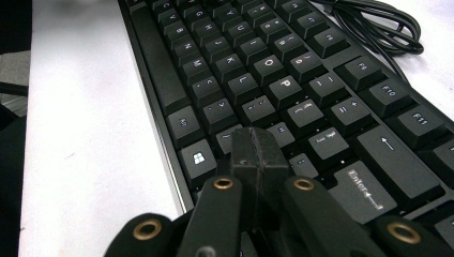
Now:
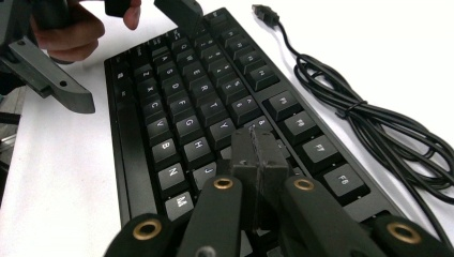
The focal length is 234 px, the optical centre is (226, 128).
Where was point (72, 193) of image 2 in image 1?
[94, 81]
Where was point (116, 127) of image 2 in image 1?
[131, 26]
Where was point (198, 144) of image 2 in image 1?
[208, 27]
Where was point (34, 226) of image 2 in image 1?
[63, 105]
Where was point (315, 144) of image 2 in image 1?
[307, 17]
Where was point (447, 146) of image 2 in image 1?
[412, 18]
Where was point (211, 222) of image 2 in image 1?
on the gripper
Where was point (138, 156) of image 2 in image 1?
[155, 41]
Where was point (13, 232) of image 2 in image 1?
[45, 111]
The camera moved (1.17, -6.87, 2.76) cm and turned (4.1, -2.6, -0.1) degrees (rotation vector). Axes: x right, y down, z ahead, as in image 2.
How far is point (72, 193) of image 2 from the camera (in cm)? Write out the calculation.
Same point in image 1: (94, 81)
Lens distortion: small
Without the rotation = (94, 81) rotated by (-4.1, 2.6, 0.1) degrees = (109, 99)
Shift in y = 99 − 193 = -94 px
Pixels from centre = 99 − 128 = -29 px
Depth = (focal length × move down − pixels from centre × move ahead) / shift = (234 × (-6.87) − (-29) × 2.76) / (-94) = (-1607.58 − (-80.04)) / (-94) = -1527.54 / (-94) = 16.3 cm
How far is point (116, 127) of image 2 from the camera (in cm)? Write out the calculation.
Same point in image 1: (131, 26)
Lens distortion: small
Without the rotation = (131, 26) rotated by (-4.1, 2.6, 0.1) degrees = (146, 47)
Shift in y = 47 − 127 = -80 px
Pixels from centre = 47 − 128 = -81 px
Depth = (focal length × move down − pixels from centre × move ahead) / shift = (234 × (-6.87) − (-81) × 2.76) / (-80) = (-1607.58 − (-223.56)) / (-80) = -1384.02 / (-80) = 17.3 cm
